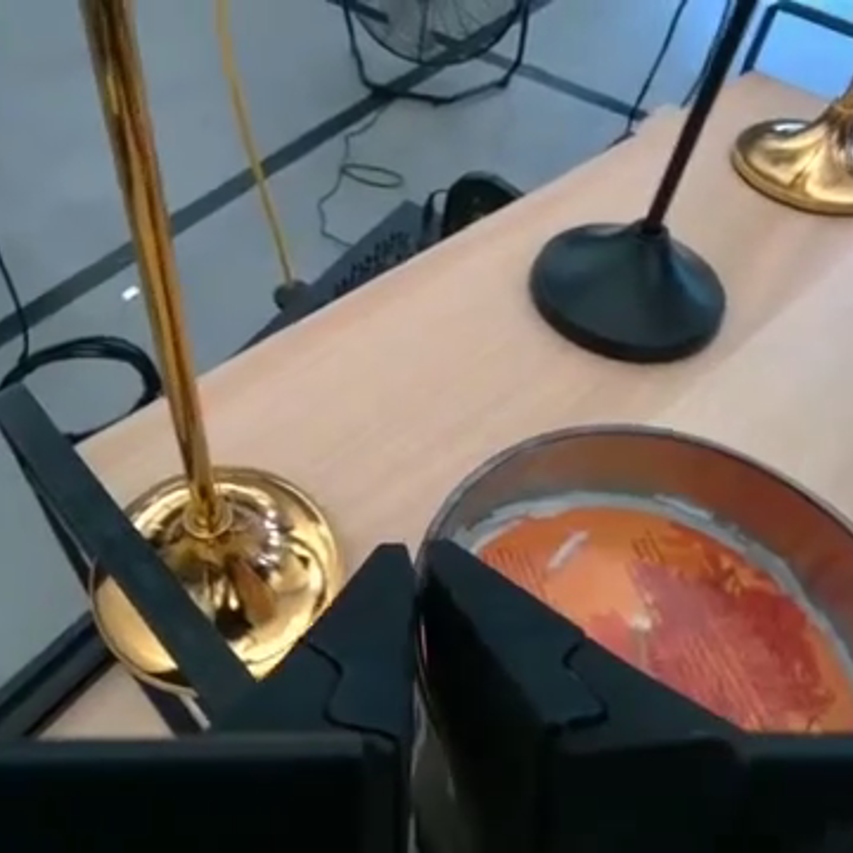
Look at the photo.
For someone behind the camera facing the same way, is the black holder located at x=629, y=294 on their left-hand side?
Answer: no
Assuming x increases rightward, does the black holder located at x=629, y=294 have a smaller x-coordinate than the image's centre pixel?
Answer: no
